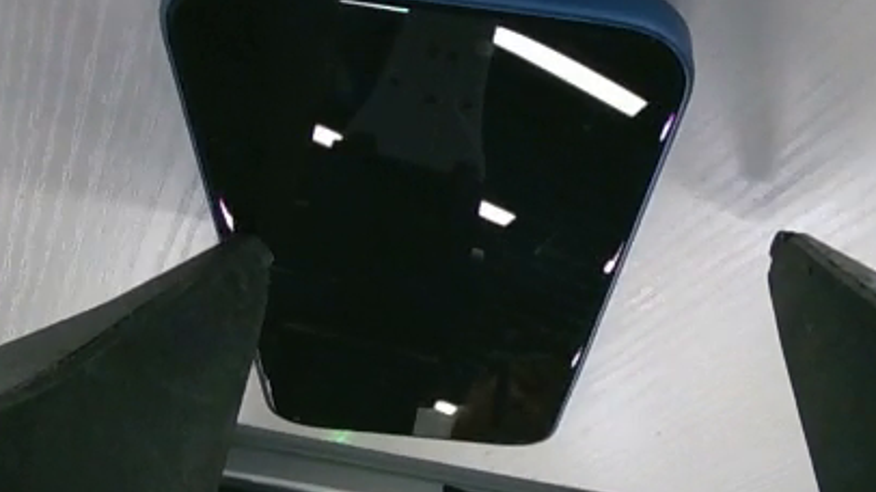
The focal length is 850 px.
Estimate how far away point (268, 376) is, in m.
0.189
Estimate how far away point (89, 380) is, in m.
0.089
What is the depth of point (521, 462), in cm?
25.9
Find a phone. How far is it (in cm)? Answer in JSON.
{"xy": [441, 137], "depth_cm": 12.6}
